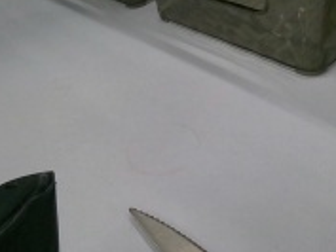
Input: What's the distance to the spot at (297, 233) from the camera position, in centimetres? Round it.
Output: About 16 cm from the camera.
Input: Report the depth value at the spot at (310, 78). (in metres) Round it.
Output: The camera is 0.24 m from the spot at (310, 78).
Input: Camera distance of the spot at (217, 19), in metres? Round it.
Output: Around 0.28 m.
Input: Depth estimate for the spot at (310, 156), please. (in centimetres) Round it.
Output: Roughly 19 cm.
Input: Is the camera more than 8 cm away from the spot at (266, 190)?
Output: yes
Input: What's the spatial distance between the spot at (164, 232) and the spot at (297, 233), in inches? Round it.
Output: I get 2 in.
